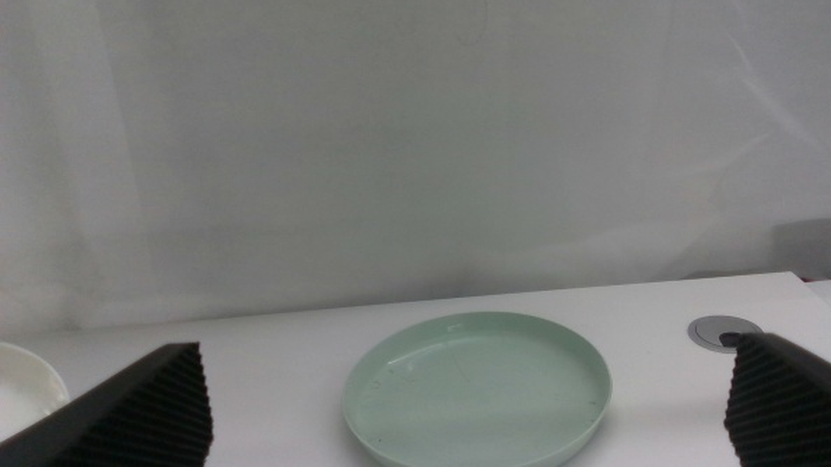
lateral correction for the white bowl at (32, 388) ... left
planar fingertip move to the mint green bowl at (480, 390) ... right: 0.7 inches / down: 8.0 inches
